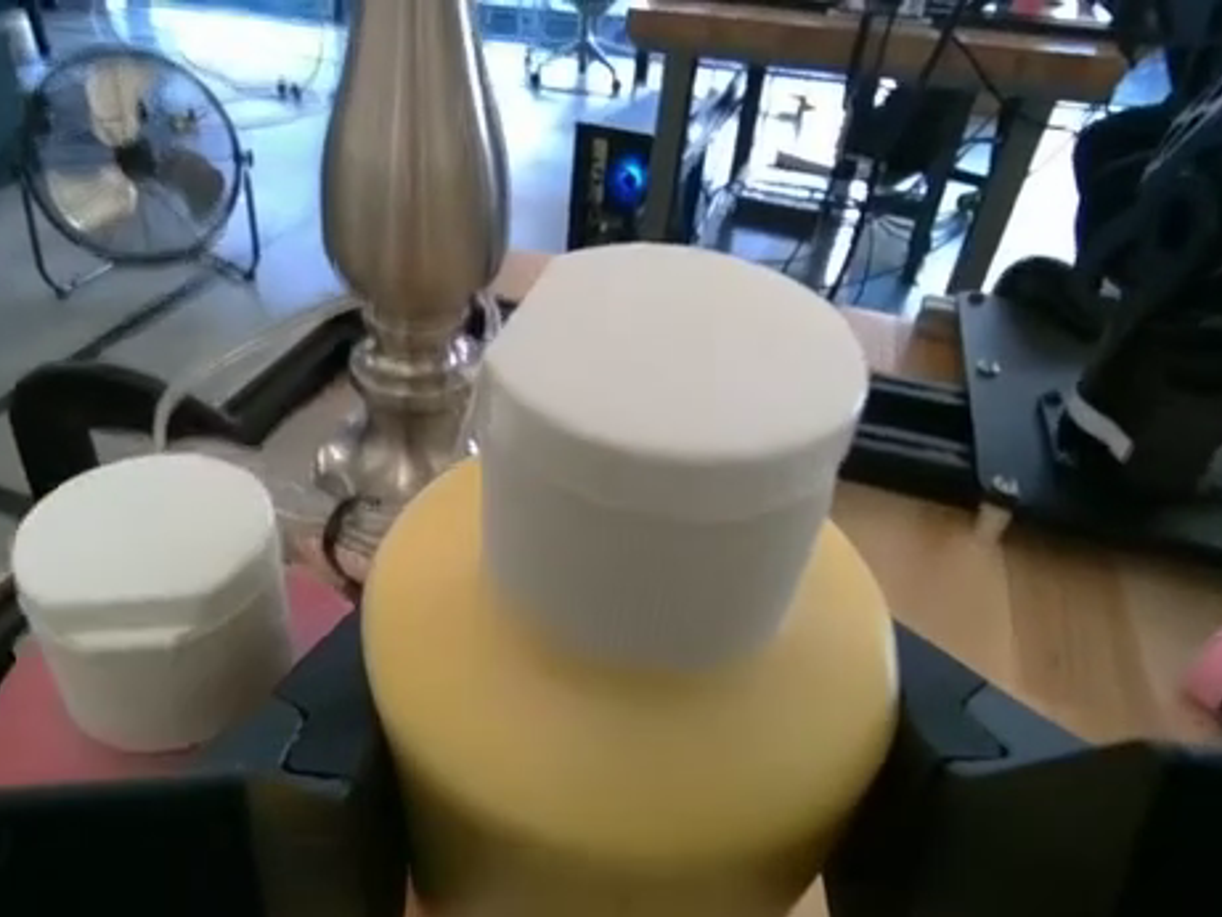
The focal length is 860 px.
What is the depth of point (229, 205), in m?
2.355
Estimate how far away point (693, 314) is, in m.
0.062
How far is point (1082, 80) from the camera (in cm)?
122.6
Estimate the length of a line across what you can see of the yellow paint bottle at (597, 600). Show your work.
Real size: about 4.7 cm
Edges: (364, 600), (884, 600)
Size in pixels = 884 - 364 = 520 px
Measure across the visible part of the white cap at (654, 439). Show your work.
Real size: about 3.3 cm
Edges: (586, 650), (715, 252)
Size in pixels = sqrt((715 - 586)^2 + (650 - 252)^2) = 418 px
